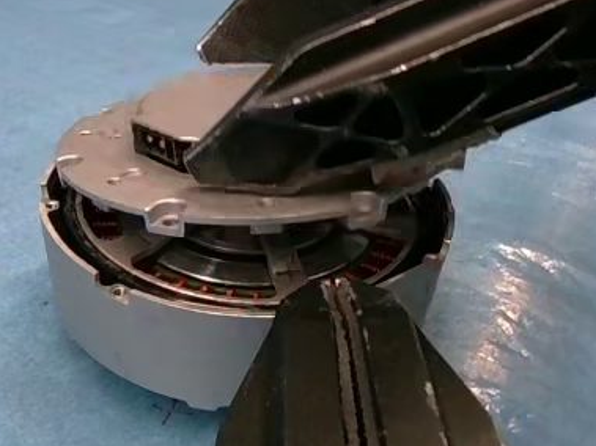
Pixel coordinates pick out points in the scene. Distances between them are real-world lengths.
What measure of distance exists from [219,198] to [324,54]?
0.116 feet

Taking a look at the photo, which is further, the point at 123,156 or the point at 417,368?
the point at 123,156

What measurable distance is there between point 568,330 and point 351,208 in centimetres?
9.7

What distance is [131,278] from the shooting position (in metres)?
0.112

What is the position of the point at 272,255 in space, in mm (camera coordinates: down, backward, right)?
(6, -119, -5)

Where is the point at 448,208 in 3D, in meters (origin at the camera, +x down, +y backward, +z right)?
(-0.003, -0.142, 0.034)

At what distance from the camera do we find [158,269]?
0.116 m

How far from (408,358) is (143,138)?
72 mm

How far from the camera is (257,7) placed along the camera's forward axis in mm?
150

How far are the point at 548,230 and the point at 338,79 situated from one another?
14.9 cm

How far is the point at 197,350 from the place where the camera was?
0.110 m

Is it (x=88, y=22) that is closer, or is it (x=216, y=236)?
(x=216, y=236)

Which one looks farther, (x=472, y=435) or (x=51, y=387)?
(x=51, y=387)

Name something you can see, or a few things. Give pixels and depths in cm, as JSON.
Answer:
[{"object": "motor housing", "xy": [151, 324], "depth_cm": 10.9}]

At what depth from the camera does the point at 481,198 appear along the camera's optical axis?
8.99 inches

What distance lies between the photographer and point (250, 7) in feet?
0.492

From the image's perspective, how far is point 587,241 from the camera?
0.214 m

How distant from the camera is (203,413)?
13.6 cm
